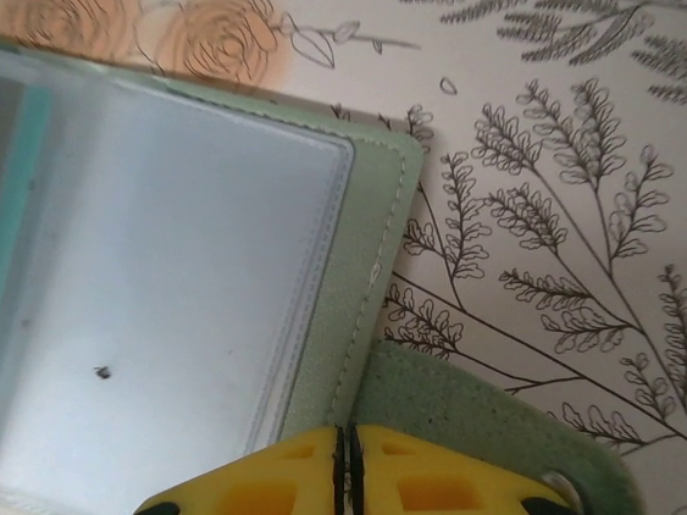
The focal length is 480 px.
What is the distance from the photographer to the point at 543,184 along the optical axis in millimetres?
97

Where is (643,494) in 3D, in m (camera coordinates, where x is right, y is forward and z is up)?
(0.059, 0.093, -0.047)

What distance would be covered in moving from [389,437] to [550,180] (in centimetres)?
6.0

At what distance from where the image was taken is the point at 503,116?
0.099 m

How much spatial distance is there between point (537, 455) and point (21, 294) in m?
0.117

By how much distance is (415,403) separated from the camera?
0.099 meters

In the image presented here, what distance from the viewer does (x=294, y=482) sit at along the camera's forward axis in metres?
0.069

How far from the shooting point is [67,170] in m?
0.107

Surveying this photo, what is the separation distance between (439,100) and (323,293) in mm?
47

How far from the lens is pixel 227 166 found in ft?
0.337

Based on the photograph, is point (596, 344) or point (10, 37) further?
point (10, 37)

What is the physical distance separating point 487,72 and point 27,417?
0.128 m

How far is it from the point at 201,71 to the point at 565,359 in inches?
3.97

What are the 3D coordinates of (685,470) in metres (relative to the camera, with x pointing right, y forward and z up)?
(0.067, 0.092, -0.042)

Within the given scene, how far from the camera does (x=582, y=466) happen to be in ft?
0.307

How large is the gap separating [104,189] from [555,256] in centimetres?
9.8

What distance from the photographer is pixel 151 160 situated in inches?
4.11

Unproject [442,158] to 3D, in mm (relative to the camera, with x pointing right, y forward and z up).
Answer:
(21, 101, 21)

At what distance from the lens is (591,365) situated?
9.5cm

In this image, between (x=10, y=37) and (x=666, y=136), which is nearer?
(x=666, y=136)
